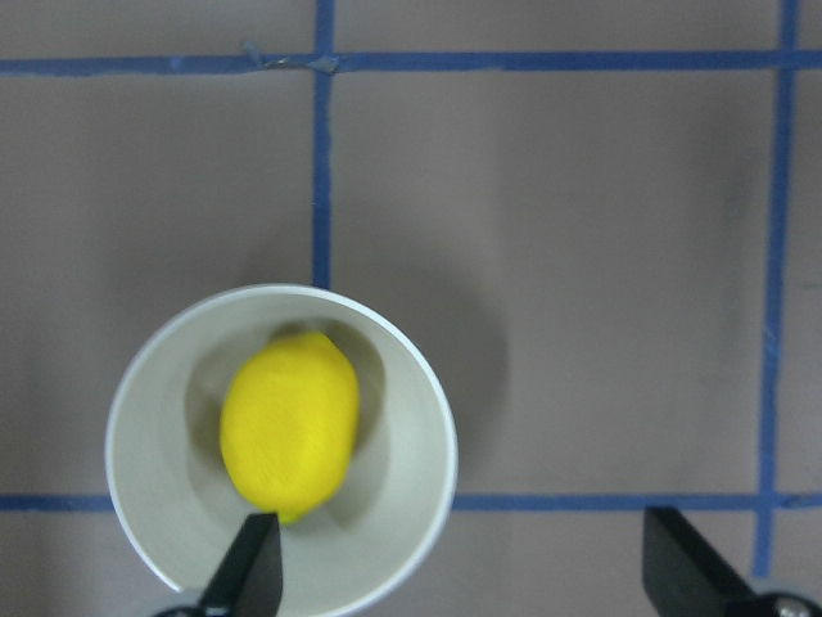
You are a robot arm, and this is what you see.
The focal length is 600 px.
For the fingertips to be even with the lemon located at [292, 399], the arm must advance 109 mm.
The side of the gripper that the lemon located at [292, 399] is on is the left.
